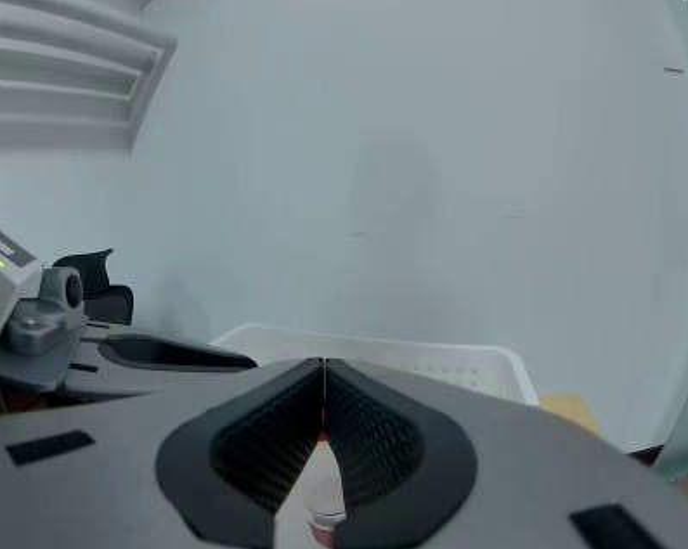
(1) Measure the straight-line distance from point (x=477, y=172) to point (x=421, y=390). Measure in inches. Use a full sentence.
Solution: The straight-line distance between point (x=477, y=172) and point (x=421, y=390) is 27.1 in.
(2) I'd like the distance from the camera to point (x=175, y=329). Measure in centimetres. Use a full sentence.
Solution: Point (x=175, y=329) has a depth from the camera of 130.5 cm.
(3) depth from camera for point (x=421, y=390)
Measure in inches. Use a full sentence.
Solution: Point (x=421, y=390) lies at roughly 3.4 in from the camera.
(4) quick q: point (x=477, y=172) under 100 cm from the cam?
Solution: yes
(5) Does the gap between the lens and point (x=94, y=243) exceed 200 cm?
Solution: no
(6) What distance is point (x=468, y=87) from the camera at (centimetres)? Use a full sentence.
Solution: Measured from the camera, point (x=468, y=87) is 54.7 cm away.
